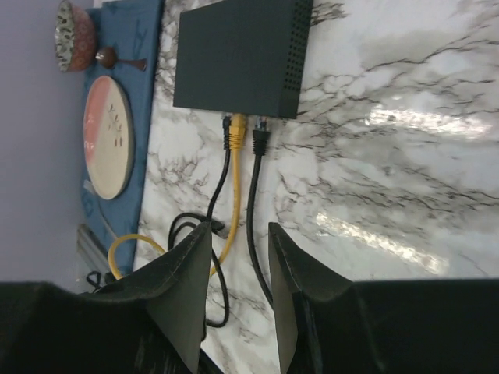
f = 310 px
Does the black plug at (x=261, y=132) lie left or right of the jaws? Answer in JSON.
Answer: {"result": "right"}
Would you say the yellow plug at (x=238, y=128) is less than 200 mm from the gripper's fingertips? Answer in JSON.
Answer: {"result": true}
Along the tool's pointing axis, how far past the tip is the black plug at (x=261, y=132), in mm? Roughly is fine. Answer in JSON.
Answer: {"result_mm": 127}
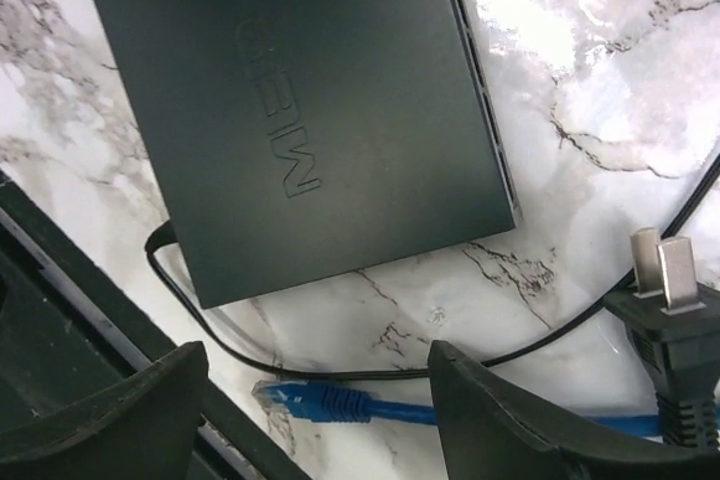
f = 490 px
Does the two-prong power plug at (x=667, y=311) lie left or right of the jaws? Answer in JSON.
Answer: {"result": "right"}
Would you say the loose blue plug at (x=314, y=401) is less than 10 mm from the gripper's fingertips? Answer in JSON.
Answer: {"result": false}
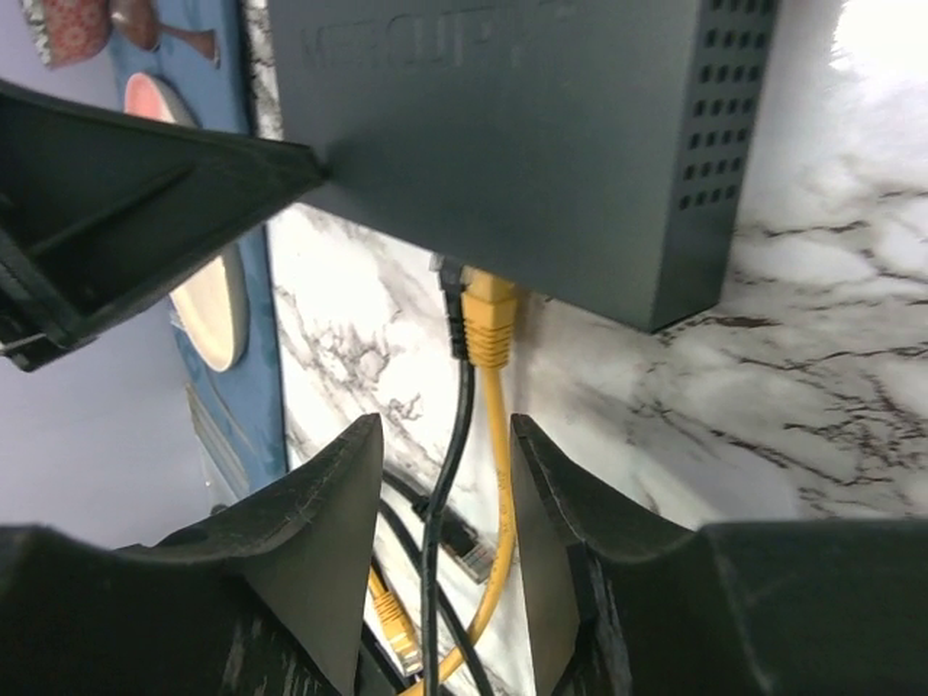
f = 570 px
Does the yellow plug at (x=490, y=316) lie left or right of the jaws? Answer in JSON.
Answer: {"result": "right"}
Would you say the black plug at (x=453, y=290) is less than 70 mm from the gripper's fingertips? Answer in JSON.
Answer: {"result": true}
